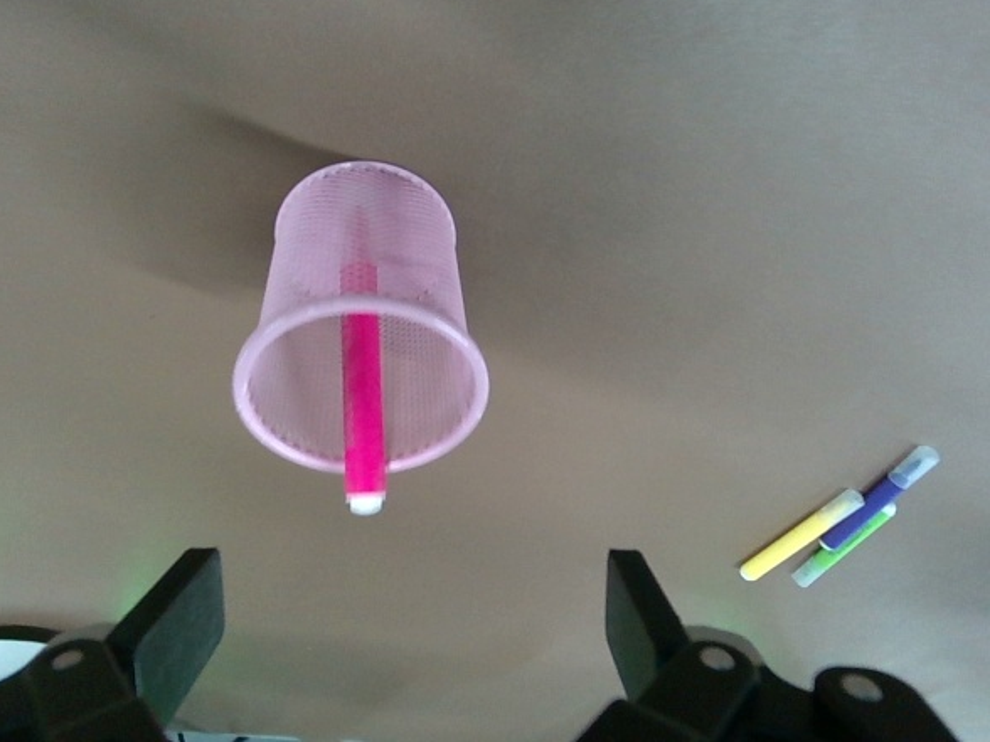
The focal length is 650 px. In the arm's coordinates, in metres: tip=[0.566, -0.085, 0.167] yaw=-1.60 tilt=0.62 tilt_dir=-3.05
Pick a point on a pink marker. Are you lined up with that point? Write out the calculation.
Pink marker: at (362, 391)
Where the gripper would land if lowered vertically: (398, 229)
Gap right in the picture ≈ -0.016 m
Gap up in the picture ≈ -0.012 m
Picture right, in the arm's axes = (cos(yaw), sin(yaw)) = (cos(-1.60), sin(-1.60)) = (-0.029, -1.000)
Picture up, in the arm's axes = (-sin(yaw), cos(yaw)) = (1.000, -0.029)
Move = gap right × picture right + gap up × picture up = -0.016 × (-0.029, -1.000) + (-0.012) × (1.000, -0.029) = (-0.012, 0.016) m
Goal = tip + move = (0.566, -0.085) + (-0.012, 0.016) = (0.554, -0.069) m
Distance to move = √((-0.012)² + 0.016²) = 0.02000 m
Lined up (within 0.02 m)? 0.02000 ≥ 0.02, so no
